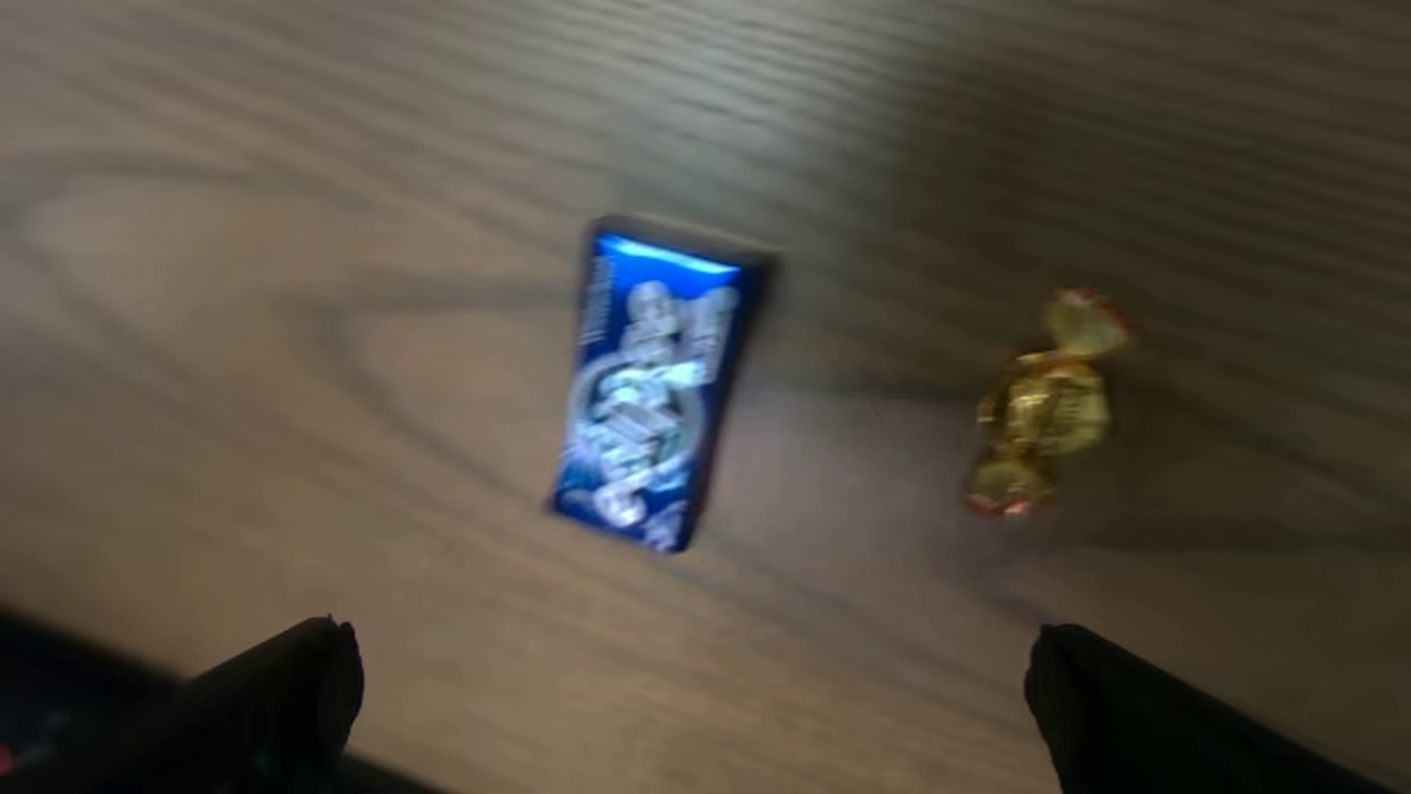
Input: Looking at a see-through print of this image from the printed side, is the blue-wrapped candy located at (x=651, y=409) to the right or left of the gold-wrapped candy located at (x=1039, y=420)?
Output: Left.
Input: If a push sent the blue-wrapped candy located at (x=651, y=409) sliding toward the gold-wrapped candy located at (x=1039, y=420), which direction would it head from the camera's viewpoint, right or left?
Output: Right.
